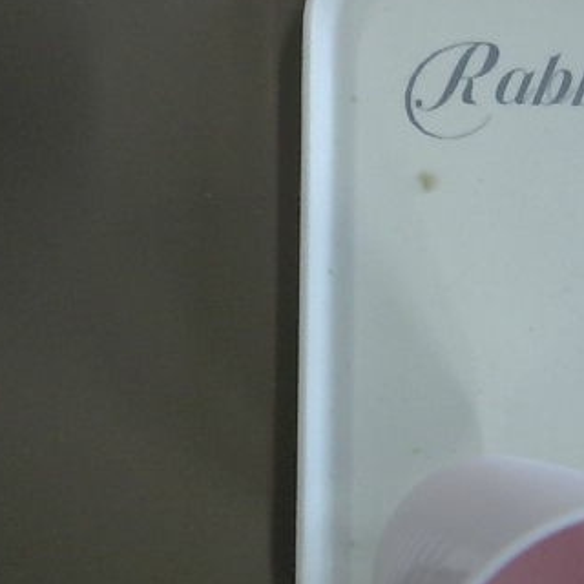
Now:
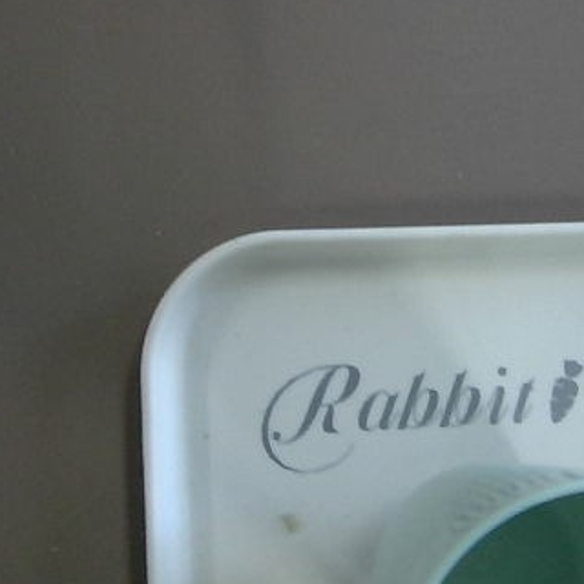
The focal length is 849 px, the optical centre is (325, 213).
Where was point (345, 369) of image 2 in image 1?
[486, 46]
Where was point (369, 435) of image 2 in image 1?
[505, 108]
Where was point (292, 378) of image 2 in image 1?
[436, 51]
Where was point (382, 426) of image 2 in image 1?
[517, 100]
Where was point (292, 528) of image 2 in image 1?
[429, 186]
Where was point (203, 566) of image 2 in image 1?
[347, 217]
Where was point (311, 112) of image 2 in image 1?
out of view
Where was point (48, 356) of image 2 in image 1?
[212, 16]
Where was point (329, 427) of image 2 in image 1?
[468, 99]
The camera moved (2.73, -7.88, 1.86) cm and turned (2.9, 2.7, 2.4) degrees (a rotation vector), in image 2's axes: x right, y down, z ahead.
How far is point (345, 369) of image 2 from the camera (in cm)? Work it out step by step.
Same point in image 1: (486, 46)
Lens distortion: small
Without the rotation = (486, 46) rotated by (-2.9, -2.7, -2.4) degrees = (438, 86)
Shift in y = 86 - 369 = -283 px
Pixels from centre = 86 - 213 = -127 px
Depth = (focal length * move down - pixels from centre * move ahead) / shift = (849 * (-7.88) - (-127) * 1.86) / (-283) = (-6690.12 - (-236.22)) / (-283) = -6453.9 / (-283) = 22.8 cm
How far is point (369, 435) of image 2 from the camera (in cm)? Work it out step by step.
Same point in image 1: (505, 108)
Lens distortion: small
Without the rotation = (505, 108) rotated by (-2.9, -2.7, -2.4) degrees = (459, 146)
Shift in y = 146 - 435 = -289 px
Pixels from centre = 146 - 213 = -67 px
Depth = (focal length * move down - pixels from centre * move ahead) / shift = (849 * (-7.88) - (-67) * 1.86) / (-289) = (-6690.12 - (-124.62)) / (-289) = -6565.5 / (-289) = 22.7 cm
